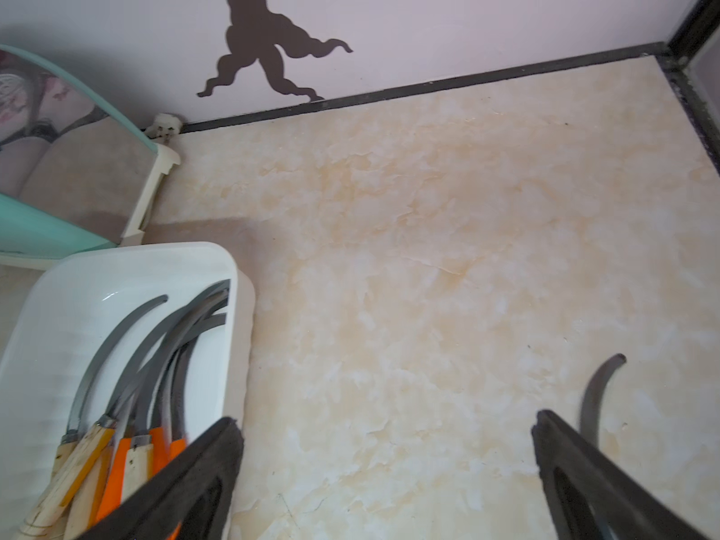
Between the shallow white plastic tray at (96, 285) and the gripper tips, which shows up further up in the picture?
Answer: the shallow white plastic tray at (96, 285)
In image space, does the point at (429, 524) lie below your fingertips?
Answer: yes
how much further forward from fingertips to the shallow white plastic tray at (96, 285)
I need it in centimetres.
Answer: 25 cm
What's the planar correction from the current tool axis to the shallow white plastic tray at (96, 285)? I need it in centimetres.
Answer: left by 36 cm and down by 10 cm
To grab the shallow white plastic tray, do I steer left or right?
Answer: left
